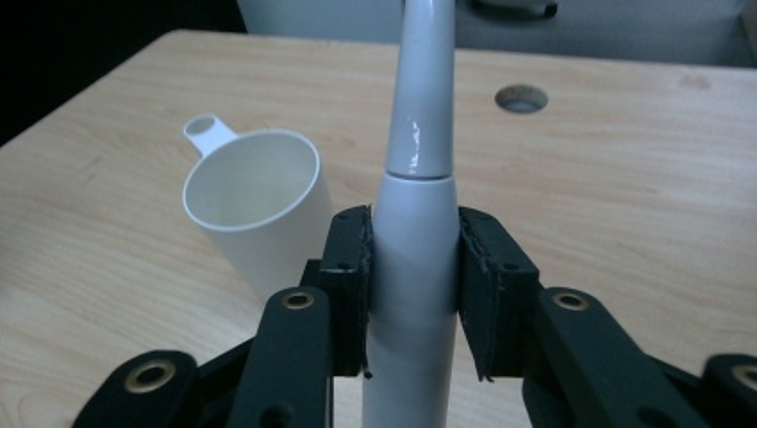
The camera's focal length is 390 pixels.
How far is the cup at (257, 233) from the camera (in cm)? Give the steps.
True size ≈ 9.8 cm
Opposite edges: (257, 131), (257, 291)
Size in the image = 291 - 131 = 160 px
Depth = focal length * true size / size in the image = 390 * 9.8 / 160 = 23.9 cm
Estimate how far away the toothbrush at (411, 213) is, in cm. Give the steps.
True size ≈ 1.9 cm
Opposite edges: (375, 211), (457, 217)
Size in the image = sqrt((457 - 375)^2 + (217 - 211)^2) = 82 px
Depth = focal length * true size / size in the image = 390 * 1.9 / 82 = 9.0 cm
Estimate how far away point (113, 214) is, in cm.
34.8
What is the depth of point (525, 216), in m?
0.283
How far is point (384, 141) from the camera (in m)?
0.360
